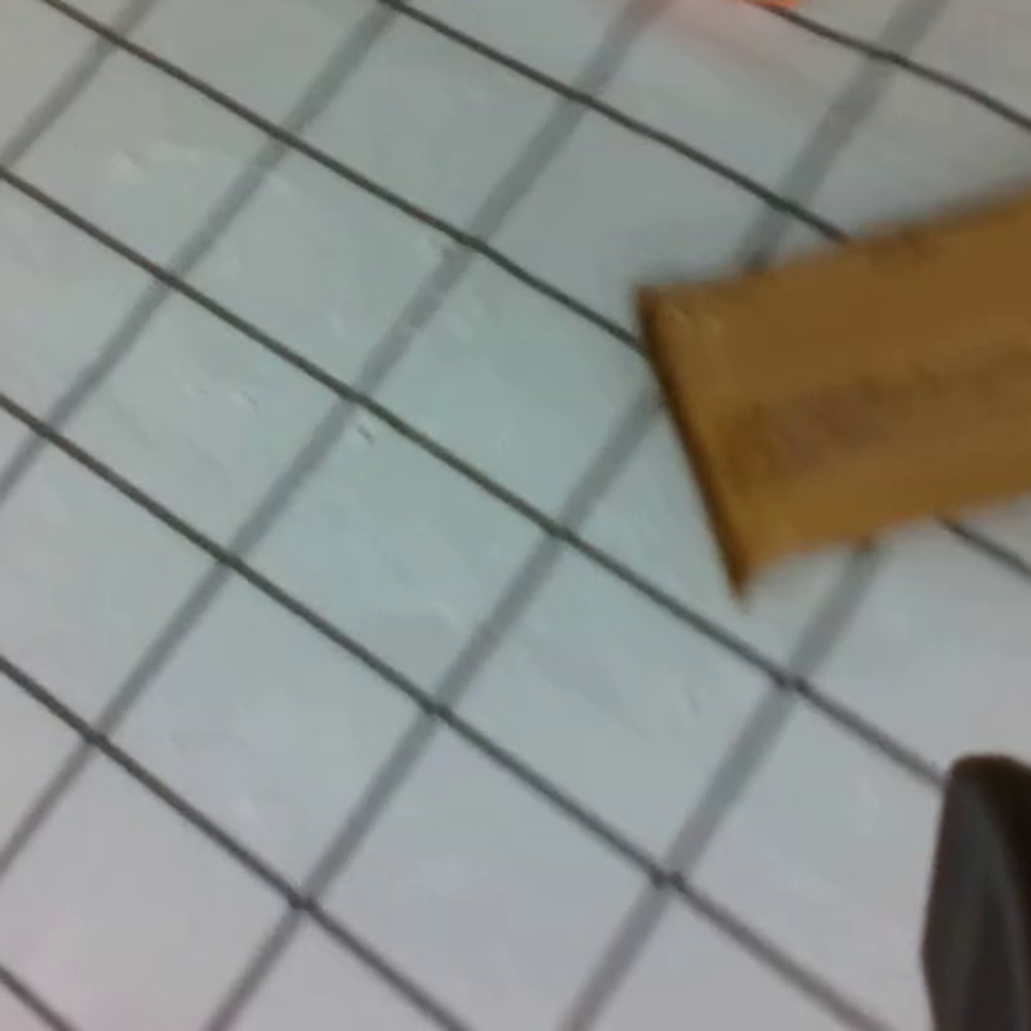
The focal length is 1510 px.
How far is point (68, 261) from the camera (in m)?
0.31
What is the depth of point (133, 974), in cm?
25.5
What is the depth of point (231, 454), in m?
0.29
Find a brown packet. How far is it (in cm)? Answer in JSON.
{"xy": [1024, 344], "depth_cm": 26.4}
